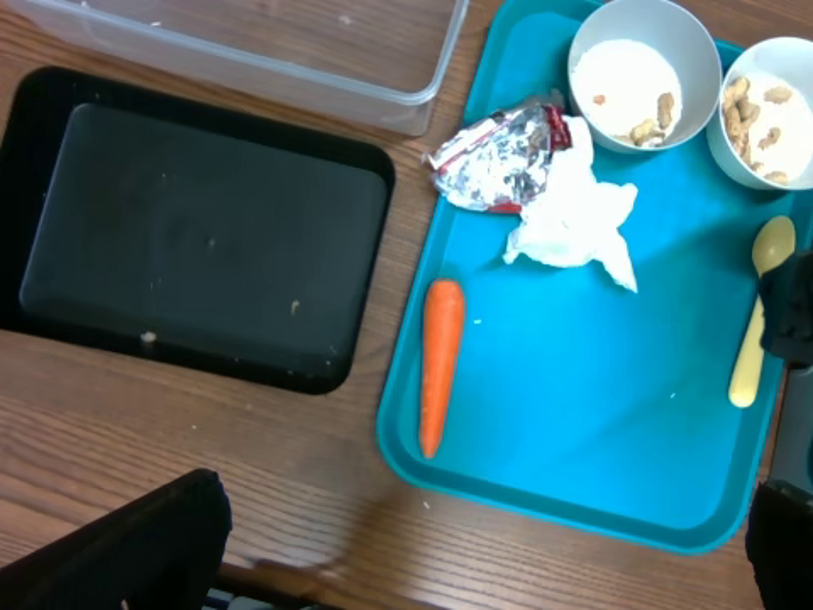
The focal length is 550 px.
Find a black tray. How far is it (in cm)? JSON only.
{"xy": [176, 238], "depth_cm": 41.9}
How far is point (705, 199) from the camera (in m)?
0.458
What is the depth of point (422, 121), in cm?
40.0
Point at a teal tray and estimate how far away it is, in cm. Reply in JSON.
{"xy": [598, 439], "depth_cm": 44.1}
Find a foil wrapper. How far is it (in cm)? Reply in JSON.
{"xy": [490, 163], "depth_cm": 41.4}
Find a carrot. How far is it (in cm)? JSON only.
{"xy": [444, 304], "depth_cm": 40.8}
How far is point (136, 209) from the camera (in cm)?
41.7
